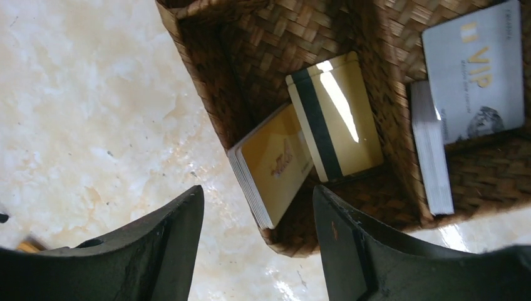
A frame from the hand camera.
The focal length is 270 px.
Is it wrong to say that the striped credit card at (x=325, y=86) sits left of the grey VIP card at (x=473, y=45) from the camera's point of view? no
If you stood in front of the camera looking at it, would the grey VIP card at (x=473, y=45) be on your right? no
If grasping right here misses the striped credit card at (x=325, y=86), should the retry be further to the right or left in the camera view? right
